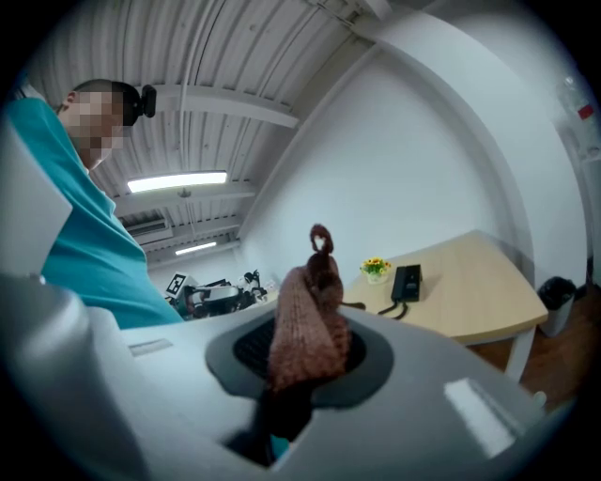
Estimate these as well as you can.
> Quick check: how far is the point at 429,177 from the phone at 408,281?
Best guess: 0.89 m.
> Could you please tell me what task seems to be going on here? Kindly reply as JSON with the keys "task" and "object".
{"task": "holding up an item with the gripper", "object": "brown fuzzy fabric item with a loop on top"}
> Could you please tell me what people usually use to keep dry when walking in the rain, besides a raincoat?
An umbrella
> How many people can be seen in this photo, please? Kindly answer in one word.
One
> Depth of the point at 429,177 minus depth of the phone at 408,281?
It's 0.32 m farther away.
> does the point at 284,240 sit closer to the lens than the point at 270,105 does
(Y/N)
N.
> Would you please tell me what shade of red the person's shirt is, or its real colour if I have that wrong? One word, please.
Teal
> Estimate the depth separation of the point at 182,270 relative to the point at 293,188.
About 1.70 m further away.
